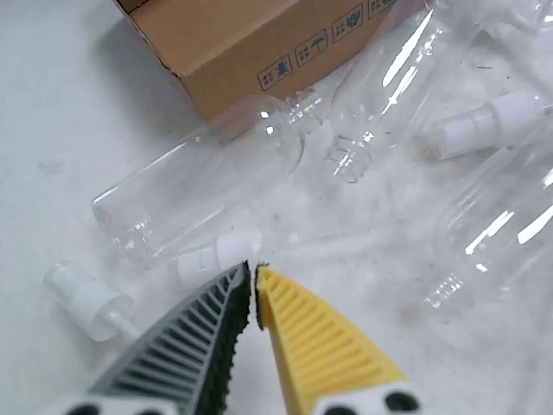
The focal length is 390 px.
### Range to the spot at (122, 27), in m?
0.308

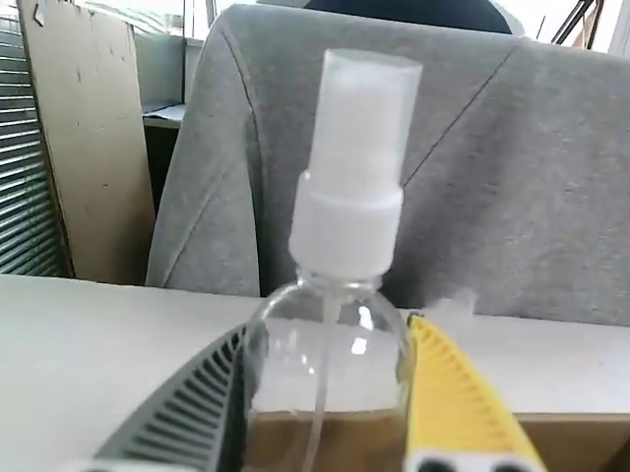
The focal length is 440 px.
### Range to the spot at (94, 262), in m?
1.173

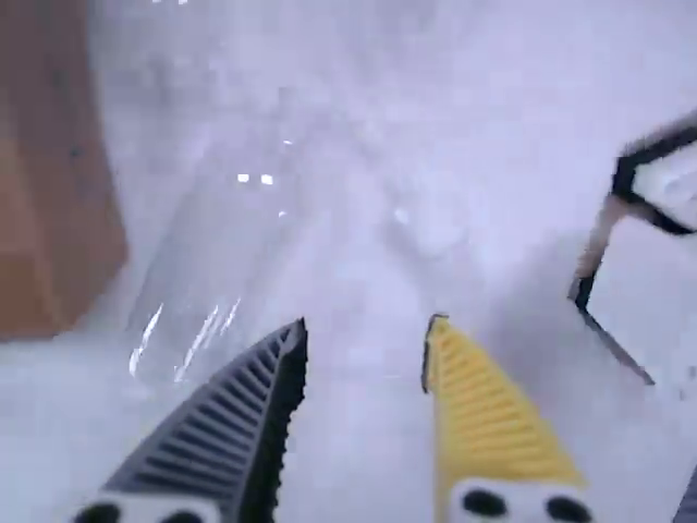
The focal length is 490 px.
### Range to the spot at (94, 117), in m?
0.184

